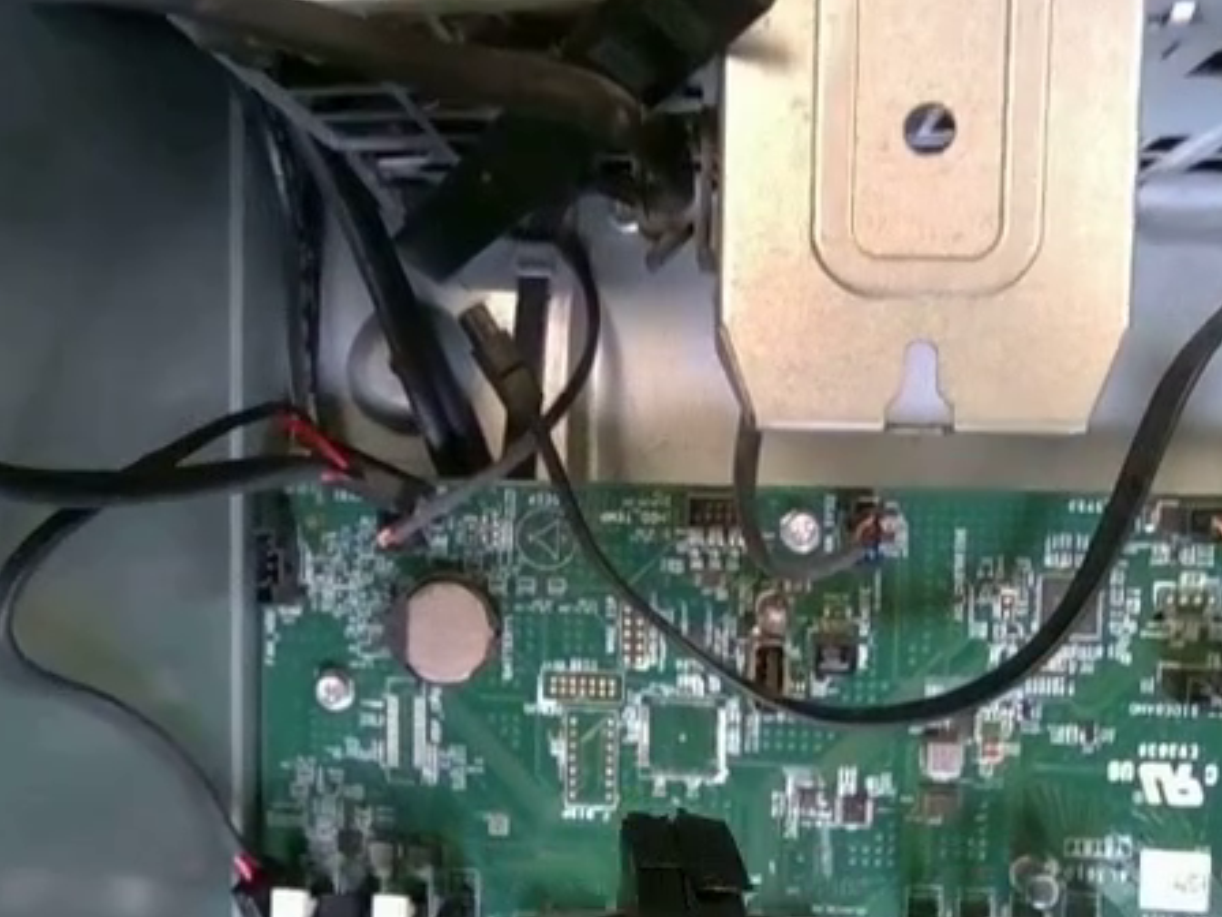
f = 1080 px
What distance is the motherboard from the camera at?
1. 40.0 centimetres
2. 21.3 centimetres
2. 21.3 centimetres
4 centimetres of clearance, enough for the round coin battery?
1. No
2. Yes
2. Yes
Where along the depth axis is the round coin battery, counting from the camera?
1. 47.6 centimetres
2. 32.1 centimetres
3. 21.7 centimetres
3. 21.7 centimetres
